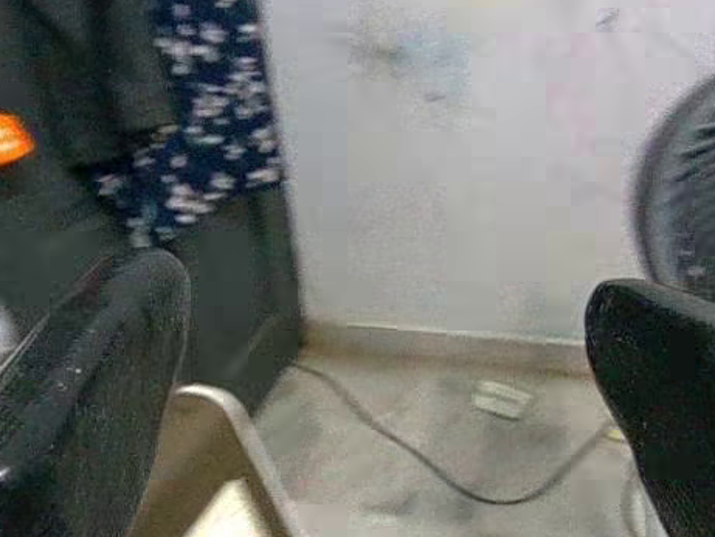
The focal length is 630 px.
Give the depth of the spot at column 635, row 50 relative to the camera. Roughly is fine. -> Approx. 1085 millimeters.
What's the length of the vector from the spot at column 117, row 283 to the spot at column 711, row 443? Roughly is fine. -> Approx. 73 millimeters.
Which of the spot at column 711, row 443 and the spot at column 123, row 103 is the camera farther from? -> The spot at column 123, row 103.
I'd like the distance from the camera to the spot at column 117, row 283. Roughly is fine. -> Approx. 81 millimeters.
